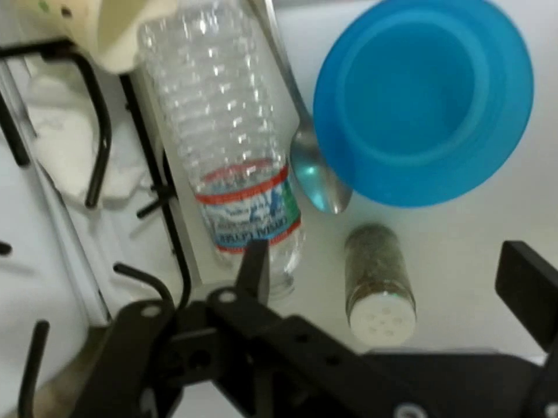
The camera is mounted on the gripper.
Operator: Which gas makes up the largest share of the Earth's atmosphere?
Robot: Nitrogen makes up the largest share of the Earth's atmosphere.
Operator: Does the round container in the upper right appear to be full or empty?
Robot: It appears to be empty.
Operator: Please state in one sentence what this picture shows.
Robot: The picture shows a clear plastic bottle, a metal spoon, a blue bowl and a shaker on a white surface, with parts of a black gripper in the foreground.
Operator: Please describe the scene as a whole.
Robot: Several kitchen items rest on a white surface, including a clear plastic bottle with a label, a metal spoon, a round blue bowl and a shaker with a white perforated top. A rack of black wire stands on the left with a crumpled white item behind it. Black gripper parts extend across the bottom and right edges of the view.
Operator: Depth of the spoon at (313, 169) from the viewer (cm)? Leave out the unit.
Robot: 28.3
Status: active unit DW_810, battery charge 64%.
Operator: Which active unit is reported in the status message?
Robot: The active unit is DW_810.
